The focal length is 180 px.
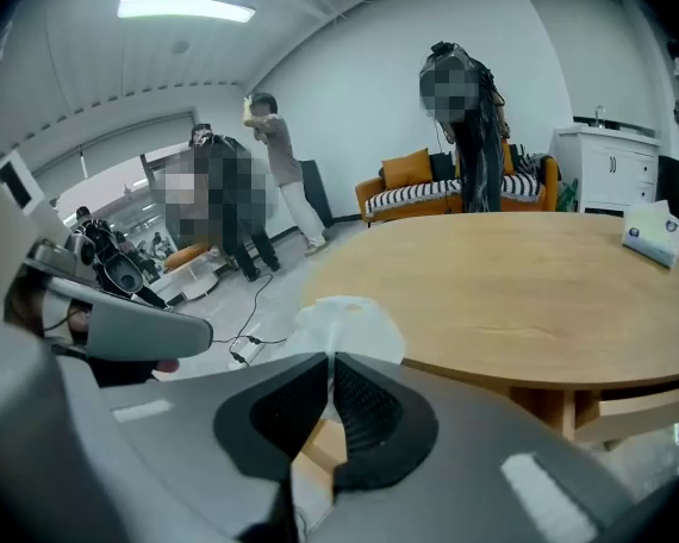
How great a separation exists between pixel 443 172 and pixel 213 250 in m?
3.00

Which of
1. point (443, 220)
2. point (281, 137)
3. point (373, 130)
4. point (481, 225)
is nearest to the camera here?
point (481, 225)

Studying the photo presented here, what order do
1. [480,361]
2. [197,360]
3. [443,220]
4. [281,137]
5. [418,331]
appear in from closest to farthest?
1. [480,361]
2. [418,331]
3. [443,220]
4. [197,360]
5. [281,137]

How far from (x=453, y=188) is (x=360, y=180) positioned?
135.5 centimetres

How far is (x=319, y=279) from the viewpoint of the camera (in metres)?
0.39

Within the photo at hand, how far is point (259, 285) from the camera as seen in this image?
1597mm

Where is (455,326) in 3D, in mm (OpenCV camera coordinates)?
(135, 65, 187)

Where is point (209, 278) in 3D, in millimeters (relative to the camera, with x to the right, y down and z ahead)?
(-1576, 86, 1894)

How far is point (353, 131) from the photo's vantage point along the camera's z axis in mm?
1906

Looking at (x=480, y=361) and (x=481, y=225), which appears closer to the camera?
(x=480, y=361)

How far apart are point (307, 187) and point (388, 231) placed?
7.334ft

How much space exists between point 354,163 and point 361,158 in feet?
0.39

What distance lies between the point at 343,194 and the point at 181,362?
2618 millimetres

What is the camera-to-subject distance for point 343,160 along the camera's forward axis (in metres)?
2.20

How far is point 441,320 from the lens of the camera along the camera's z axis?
20.2cm

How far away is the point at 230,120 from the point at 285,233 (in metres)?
2.20

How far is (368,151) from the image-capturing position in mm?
1973

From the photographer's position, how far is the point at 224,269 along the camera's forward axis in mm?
2398

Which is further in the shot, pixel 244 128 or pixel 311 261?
pixel 244 128

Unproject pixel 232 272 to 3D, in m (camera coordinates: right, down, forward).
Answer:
(-1.469, 0.013, 2.267)

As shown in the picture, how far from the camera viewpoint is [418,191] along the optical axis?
1372 mm

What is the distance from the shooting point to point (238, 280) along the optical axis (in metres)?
1.89

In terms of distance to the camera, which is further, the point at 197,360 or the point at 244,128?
the point at 244,128
